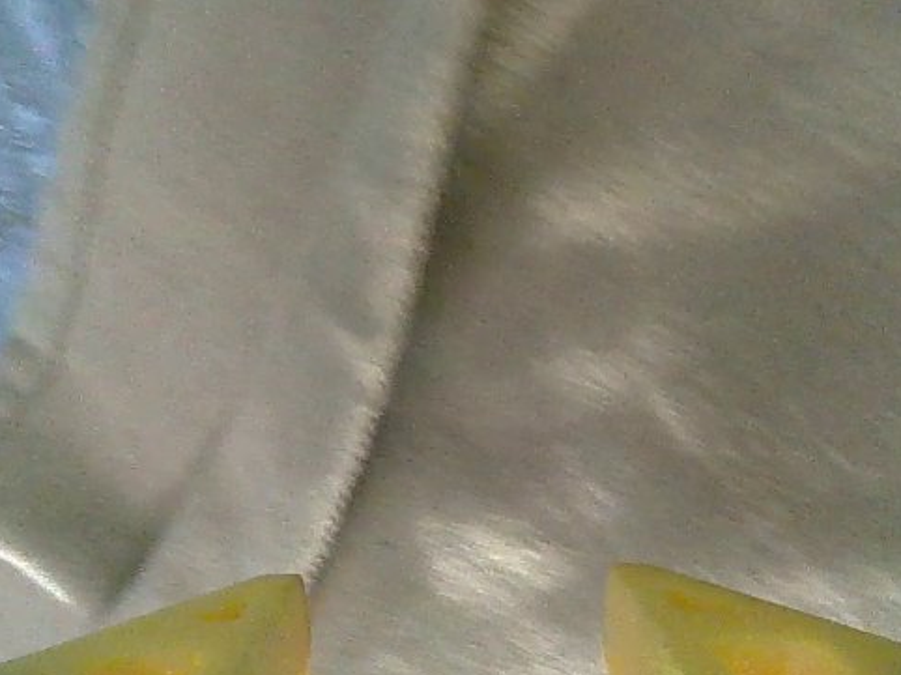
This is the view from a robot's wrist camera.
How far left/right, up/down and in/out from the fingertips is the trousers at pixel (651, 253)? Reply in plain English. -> Roughly 2.7 centimeters right, 3.9 centimeters up and 2.4 centimeters forward.
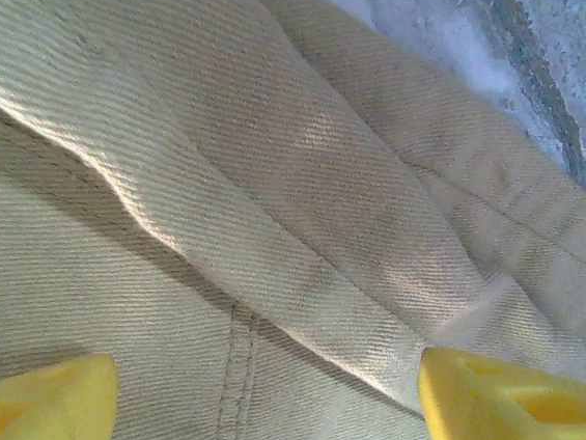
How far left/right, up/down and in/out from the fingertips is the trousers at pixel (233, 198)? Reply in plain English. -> Roughly 0.7 centimeters left, 3.5 centimeters up and 2.0 centimeters forward.
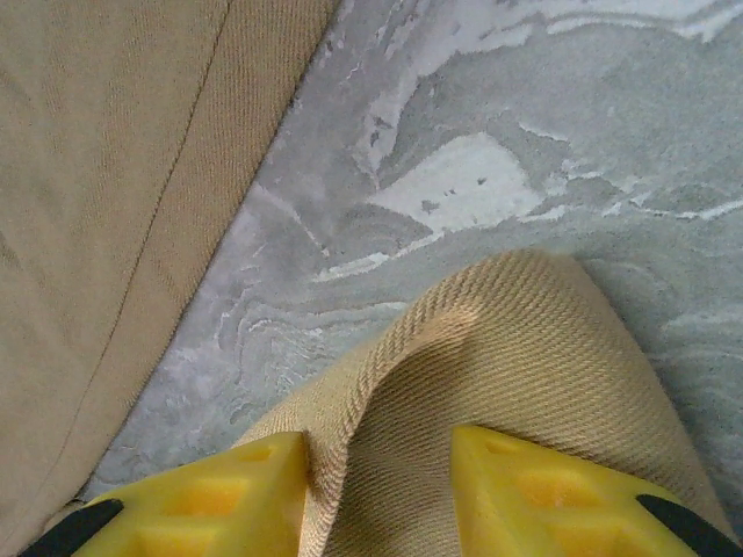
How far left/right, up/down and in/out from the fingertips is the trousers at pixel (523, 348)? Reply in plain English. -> Roughly 2.5 centimeters right, 2.7 centimeters up and 0.4 centimeters back.
